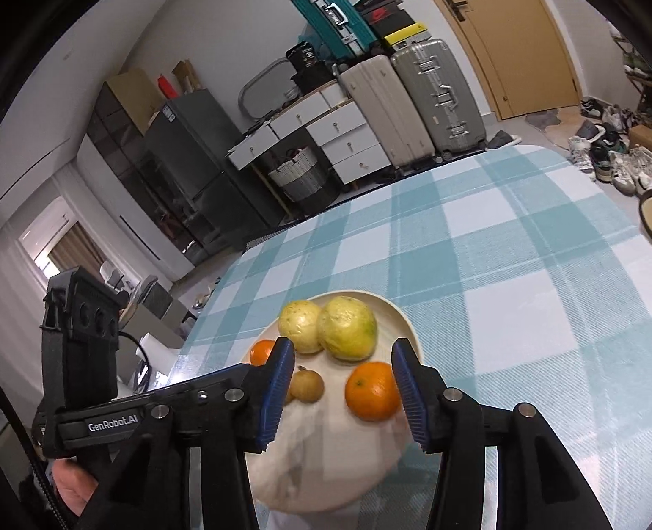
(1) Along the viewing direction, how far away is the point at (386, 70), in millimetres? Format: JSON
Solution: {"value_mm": 1097}
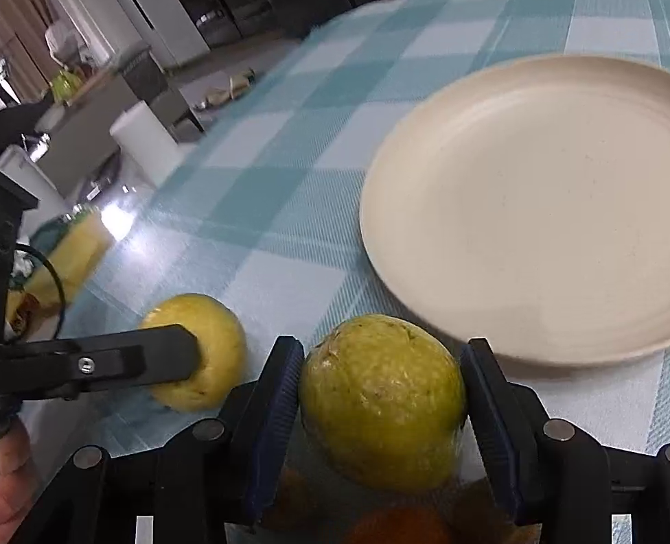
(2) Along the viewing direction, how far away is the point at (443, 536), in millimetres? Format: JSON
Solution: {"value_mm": 100}
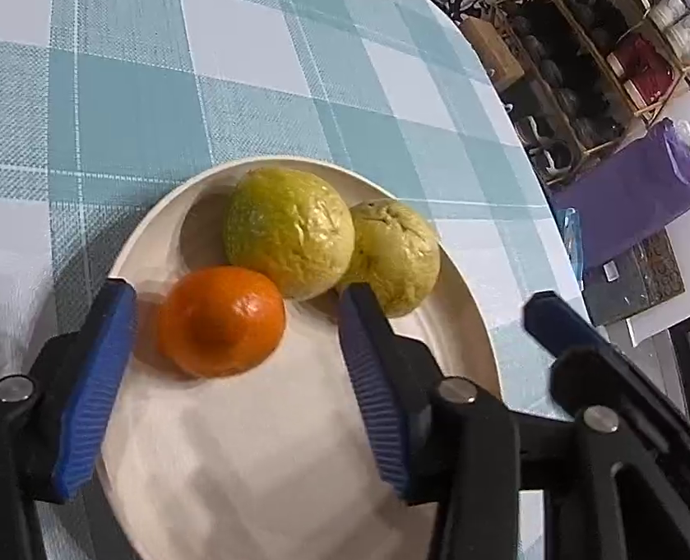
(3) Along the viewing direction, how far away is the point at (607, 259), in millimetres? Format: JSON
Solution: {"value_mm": 1495}
